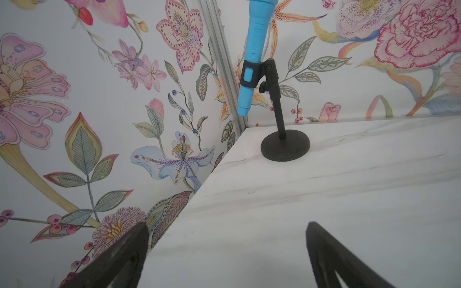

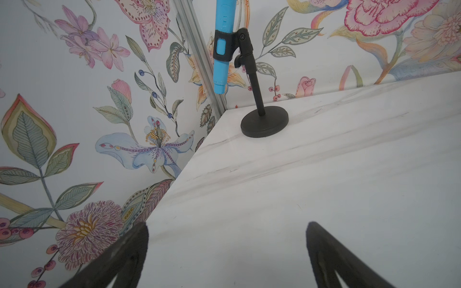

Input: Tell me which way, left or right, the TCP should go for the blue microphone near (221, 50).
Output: left
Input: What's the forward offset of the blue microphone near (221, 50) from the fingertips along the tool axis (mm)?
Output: 280
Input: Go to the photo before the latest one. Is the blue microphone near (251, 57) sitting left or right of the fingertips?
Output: right
